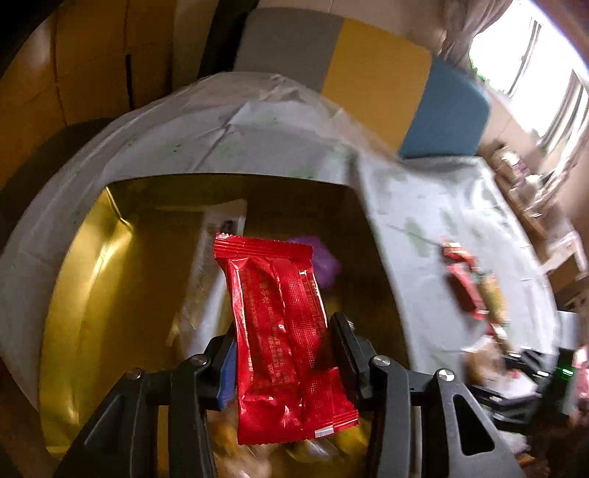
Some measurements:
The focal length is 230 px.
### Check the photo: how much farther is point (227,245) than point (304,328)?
About 2.0 cm.

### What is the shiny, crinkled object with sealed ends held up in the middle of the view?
It is a red foil snack packet.

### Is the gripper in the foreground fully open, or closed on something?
It is closed on a packet, holding it between its fingers.

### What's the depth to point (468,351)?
About 20.2 cm from the camera.

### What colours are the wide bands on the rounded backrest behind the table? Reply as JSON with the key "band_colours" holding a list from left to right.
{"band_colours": ["grey", "yellow", "blue"]}

